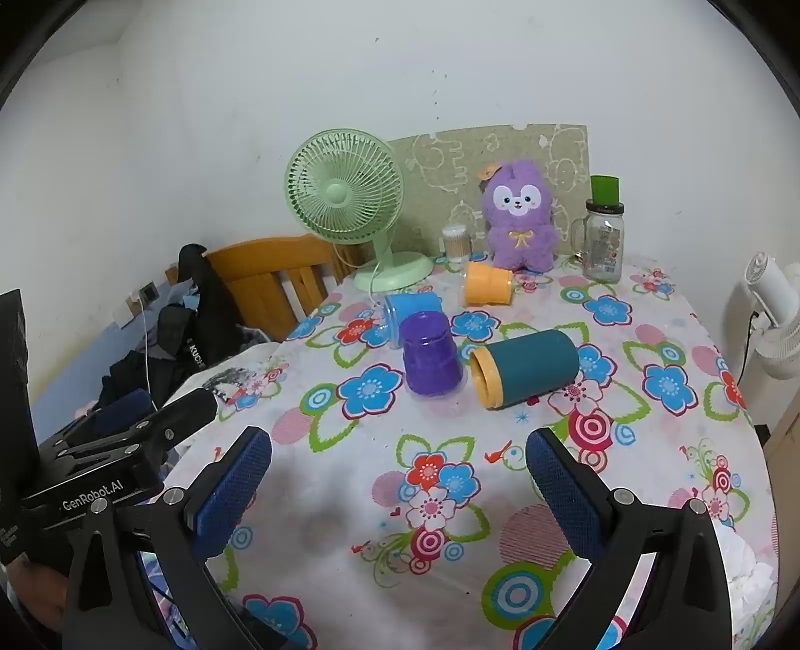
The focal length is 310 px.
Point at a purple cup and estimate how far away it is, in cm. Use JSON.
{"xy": [434, 371], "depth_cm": 31.7}
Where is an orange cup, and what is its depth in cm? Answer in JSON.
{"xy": [487, 285], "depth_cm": 44.0}
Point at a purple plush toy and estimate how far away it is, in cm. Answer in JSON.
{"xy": [518, 197], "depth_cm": 48.9}
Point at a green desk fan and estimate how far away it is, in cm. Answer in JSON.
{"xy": [343, 174], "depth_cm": 44.4}
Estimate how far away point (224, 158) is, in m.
0.70
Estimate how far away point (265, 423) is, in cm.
36.2
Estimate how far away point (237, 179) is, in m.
0.73
